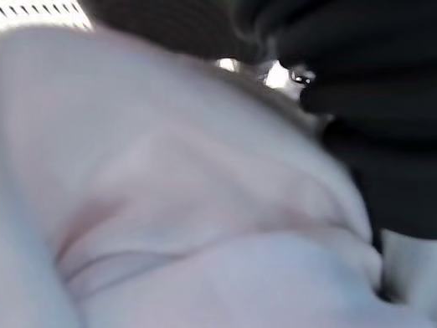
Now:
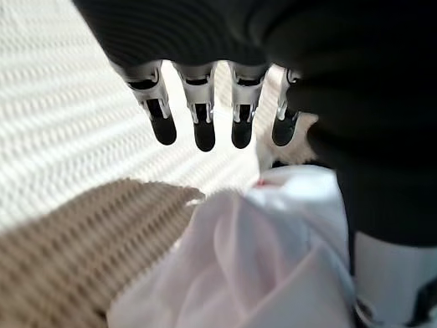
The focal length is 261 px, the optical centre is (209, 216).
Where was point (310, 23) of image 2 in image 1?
on the gripper
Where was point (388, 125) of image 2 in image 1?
on the gripper
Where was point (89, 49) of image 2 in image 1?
out of view
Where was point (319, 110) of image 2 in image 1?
on the gripper
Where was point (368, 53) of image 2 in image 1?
on the gripper
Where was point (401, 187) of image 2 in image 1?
on the gripper
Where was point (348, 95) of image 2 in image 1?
on the gripper
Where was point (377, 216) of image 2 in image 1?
on the gripper
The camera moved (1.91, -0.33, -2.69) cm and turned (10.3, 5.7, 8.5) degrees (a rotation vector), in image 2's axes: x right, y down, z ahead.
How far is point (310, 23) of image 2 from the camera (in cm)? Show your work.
Same point in image 1: it moves with the camera, so can't triangulate
Depth by eye ≈ 4.6 cm
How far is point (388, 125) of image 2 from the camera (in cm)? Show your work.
Same point in image 1: it moves with the camera, so can't triangulate
Depth by eye ≈ 4.6 cm
